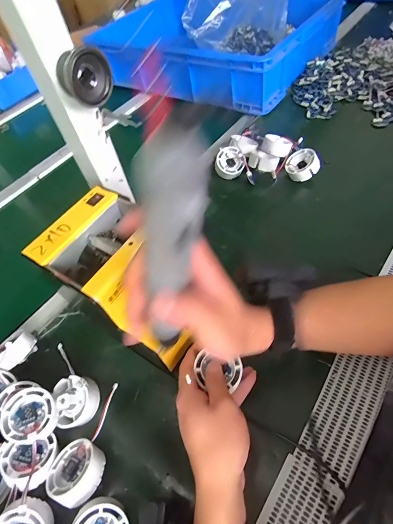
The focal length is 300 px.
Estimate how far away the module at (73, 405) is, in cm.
35.5
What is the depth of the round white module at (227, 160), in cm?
57.8
